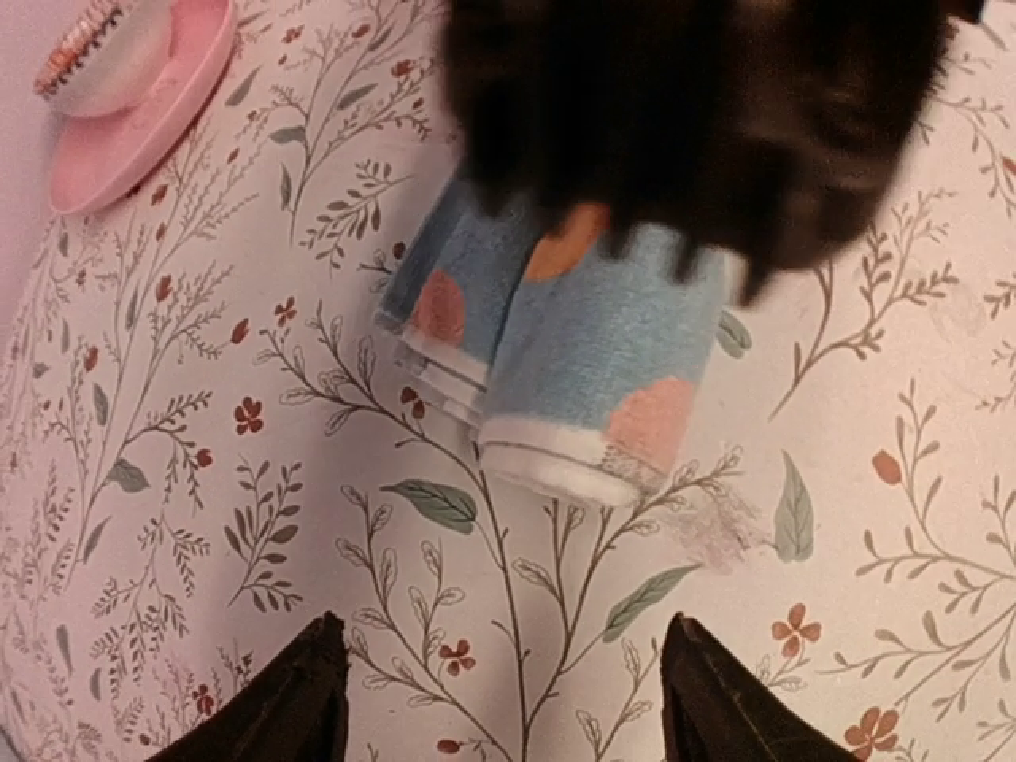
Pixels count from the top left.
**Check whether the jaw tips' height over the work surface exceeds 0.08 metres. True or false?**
false

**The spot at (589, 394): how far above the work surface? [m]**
0.054 metres

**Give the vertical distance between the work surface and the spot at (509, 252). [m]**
0.021 metres

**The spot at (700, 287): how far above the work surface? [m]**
0.041 metres

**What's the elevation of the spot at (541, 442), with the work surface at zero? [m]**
0.053 metres

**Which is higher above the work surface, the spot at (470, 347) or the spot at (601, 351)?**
the spot at (601, 351)

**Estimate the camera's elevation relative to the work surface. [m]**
0.161 metres

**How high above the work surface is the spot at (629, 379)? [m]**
0.051 metres

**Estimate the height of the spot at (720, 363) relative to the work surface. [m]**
0.000 metres

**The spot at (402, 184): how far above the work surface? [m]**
0.000 metres

